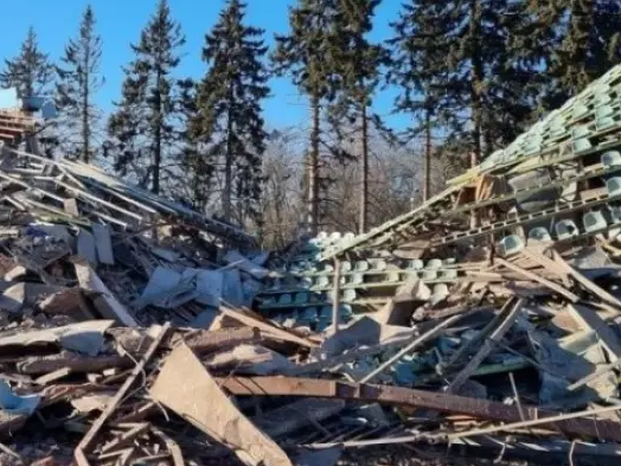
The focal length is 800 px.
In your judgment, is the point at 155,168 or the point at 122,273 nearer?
the point at 122,273

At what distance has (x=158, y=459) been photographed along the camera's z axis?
505cm

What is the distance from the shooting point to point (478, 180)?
40.6 feet

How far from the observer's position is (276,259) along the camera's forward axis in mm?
14955

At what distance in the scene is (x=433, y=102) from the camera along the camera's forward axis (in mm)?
27845

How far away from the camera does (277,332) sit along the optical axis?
8041mm

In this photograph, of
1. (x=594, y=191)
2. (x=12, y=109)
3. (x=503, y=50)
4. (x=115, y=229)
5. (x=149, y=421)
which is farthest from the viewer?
(x=503, y=50)

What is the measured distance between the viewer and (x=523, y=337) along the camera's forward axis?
28.8 ft

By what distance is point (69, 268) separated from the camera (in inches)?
463

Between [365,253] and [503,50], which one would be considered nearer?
[365,253]

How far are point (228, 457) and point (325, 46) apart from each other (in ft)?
79.7

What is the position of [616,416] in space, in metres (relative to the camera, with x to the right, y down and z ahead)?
(2.67, 1.61, 7.31)

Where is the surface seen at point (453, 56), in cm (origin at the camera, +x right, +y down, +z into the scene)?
(457, -570, 2633)

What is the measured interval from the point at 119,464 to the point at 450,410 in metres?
2.41

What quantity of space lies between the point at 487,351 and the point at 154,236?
807 centimetres

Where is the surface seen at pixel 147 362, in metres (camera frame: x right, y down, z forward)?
(-1.29, 1.03, 6.27)

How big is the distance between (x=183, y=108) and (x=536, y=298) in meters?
25.3

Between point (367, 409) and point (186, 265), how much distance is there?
8.12 meters

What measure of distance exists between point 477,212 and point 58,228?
654 centimetres

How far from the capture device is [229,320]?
29.8 ft

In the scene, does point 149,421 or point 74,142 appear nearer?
point 149,421

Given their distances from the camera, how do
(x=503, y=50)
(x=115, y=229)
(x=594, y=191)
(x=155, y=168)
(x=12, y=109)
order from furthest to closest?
(x=155, y=168), (x=503, y=50), (x=12, y=109), (x=115, y=229), (x=594, y=191)

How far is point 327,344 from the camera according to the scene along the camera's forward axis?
776cm
